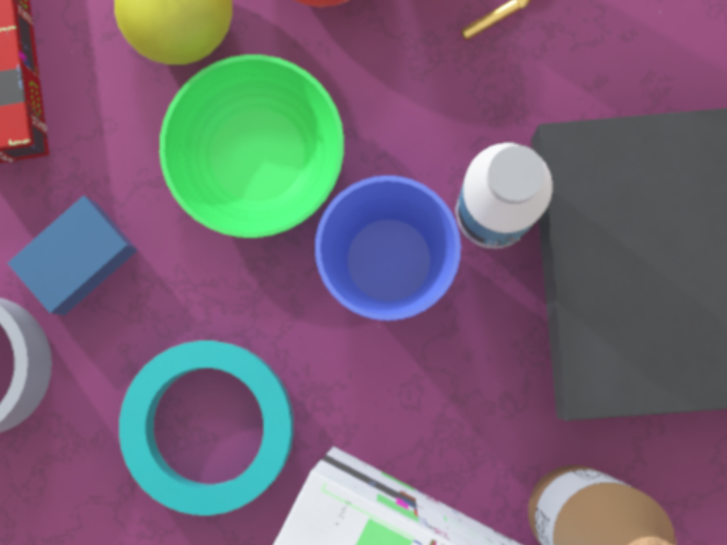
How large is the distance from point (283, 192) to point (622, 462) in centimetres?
28.1

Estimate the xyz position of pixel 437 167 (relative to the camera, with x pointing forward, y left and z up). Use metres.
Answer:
(0.736, -0.049, 0.070)

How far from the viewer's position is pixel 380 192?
67.7 cm

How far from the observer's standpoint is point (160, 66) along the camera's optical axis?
748 millimetres

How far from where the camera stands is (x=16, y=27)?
71.3cm

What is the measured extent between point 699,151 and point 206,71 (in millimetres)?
312

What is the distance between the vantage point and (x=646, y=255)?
681 millimetres

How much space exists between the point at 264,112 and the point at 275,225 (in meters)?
0.083

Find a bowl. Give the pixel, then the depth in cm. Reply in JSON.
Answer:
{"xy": [252, 146], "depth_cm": 73.7}

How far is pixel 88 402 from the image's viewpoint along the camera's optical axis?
72.9cm

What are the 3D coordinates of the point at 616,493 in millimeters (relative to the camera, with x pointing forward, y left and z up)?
(569, -129, -113)

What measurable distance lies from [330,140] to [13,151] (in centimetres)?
20.7

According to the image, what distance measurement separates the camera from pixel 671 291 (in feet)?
2.225

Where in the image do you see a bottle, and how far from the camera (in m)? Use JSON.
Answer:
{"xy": [503, 195], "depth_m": 0.592}

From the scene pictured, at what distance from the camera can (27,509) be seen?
28.48 inches

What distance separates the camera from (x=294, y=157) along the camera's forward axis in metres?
0.735

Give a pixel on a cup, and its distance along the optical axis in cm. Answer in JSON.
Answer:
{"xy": [388, 247], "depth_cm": 72.8}
